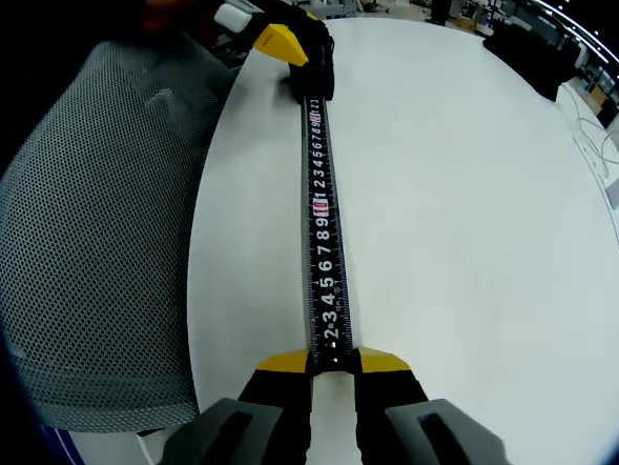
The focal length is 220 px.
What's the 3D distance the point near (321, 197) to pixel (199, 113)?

22.0 centimeters

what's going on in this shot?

A gripper with yellow tips is at the end of a black tape measure stretched across a white table, with a grey chair on the left and a cluttered room behind.

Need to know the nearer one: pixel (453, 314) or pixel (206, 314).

pixel (453, 314)

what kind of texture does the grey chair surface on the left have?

a fine mesh weave

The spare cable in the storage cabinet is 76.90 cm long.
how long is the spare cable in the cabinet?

76.90 cm

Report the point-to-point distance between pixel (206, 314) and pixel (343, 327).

10.3 centimeters

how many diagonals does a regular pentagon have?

A regular pentagon has five diagonals.

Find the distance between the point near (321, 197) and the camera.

14.7 centimeters

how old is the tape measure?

can't tell from the photo

